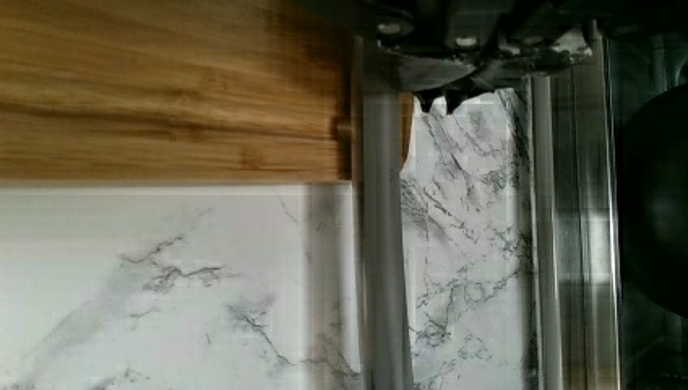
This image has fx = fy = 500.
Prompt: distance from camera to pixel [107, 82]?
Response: Close to 12.3cm.

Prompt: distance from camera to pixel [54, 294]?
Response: Close to 12.9cm.

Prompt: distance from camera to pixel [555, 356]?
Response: Close to 30.5cm.

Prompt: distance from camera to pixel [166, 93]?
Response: Close to 13.3cm.

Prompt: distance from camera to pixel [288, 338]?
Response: Close to 18.2cm.

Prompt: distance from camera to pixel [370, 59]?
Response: Close to 17.4cm.

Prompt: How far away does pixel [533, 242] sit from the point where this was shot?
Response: Looks like 32.9cm.

